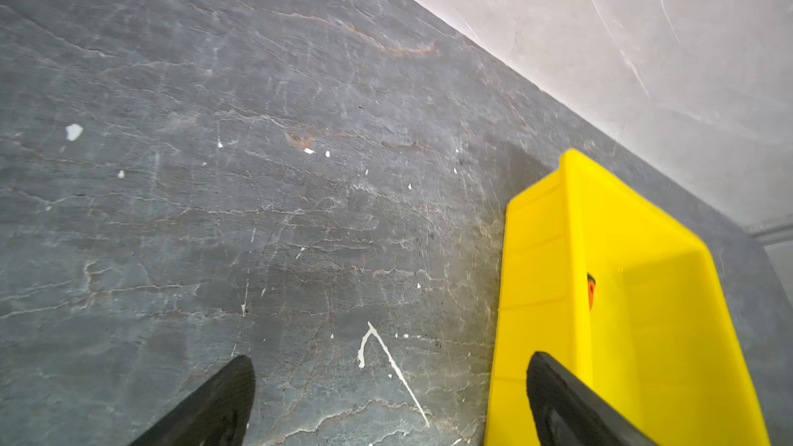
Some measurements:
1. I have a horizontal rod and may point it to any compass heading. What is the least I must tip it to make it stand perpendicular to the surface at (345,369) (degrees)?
90
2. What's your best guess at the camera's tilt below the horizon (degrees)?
56
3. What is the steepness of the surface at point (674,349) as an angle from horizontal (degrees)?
87
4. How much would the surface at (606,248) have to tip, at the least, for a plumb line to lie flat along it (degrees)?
13
